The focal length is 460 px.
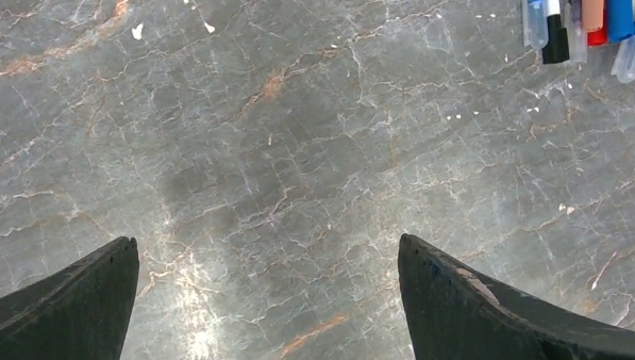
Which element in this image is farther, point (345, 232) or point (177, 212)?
point (345, 232)

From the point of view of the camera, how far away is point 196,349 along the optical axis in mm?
304

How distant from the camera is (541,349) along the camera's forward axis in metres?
0.072

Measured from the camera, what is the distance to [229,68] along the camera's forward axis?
308 mm

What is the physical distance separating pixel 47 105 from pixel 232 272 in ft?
0.539

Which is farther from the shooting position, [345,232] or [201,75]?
[345,232]

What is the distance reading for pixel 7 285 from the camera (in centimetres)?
28.0

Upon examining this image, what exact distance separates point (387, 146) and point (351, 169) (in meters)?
0.031

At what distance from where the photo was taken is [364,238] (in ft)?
1.072

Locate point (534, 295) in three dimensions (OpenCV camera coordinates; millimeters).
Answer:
(158, 85, 353)

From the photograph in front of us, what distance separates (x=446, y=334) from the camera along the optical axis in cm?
10.9

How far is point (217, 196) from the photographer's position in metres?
0.307

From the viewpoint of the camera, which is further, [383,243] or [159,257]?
[383,243]

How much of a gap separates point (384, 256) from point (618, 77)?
20.9 centimetres

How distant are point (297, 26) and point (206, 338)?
22.2 centimetres

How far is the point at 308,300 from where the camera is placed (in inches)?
12.57

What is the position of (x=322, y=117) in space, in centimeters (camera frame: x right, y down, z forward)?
(0.3, -4.3, 32.0)

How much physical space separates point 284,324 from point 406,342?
0.089 metres

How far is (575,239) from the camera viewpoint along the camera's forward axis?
0.359 meters

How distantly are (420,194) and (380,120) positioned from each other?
0.195ft

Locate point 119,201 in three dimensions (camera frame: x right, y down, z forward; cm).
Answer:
(-13.2, 1.4, 29.4)
